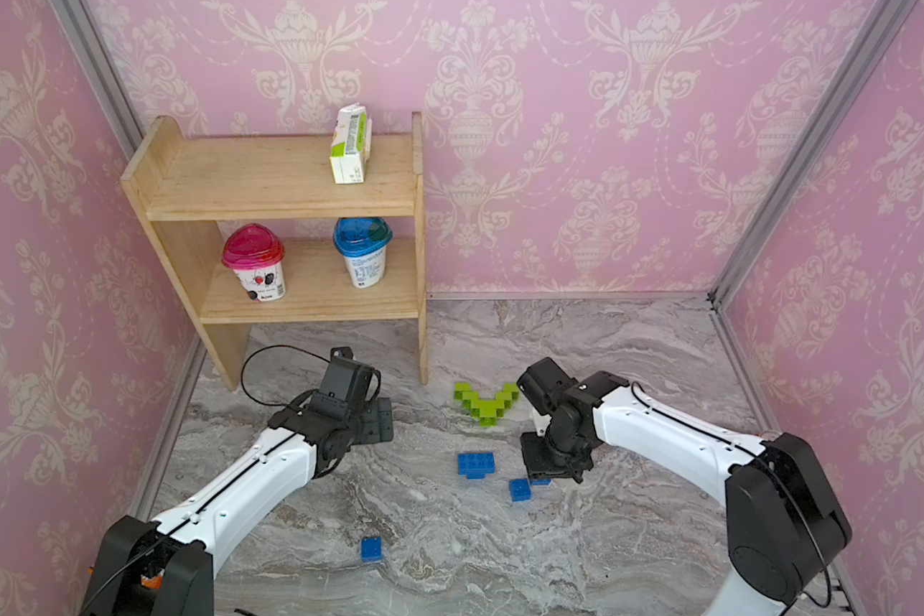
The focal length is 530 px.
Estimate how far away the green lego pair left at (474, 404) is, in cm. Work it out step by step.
Real size ~ 10.0 cm
Opposite edges: (452, 390), (497, 417)
Size in the image = sqrt((497 - 452)**2 + (417 - 390)**2) = 52 px
Distance = focal length * real size / size in the image = 530 * 10.0 / 52 = 101.9 cm
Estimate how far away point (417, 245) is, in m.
0.796
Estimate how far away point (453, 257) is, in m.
1.176
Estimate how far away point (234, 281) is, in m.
0.880
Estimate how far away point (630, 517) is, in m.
0.902
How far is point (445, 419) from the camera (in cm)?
102.7
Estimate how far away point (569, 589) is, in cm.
83.0
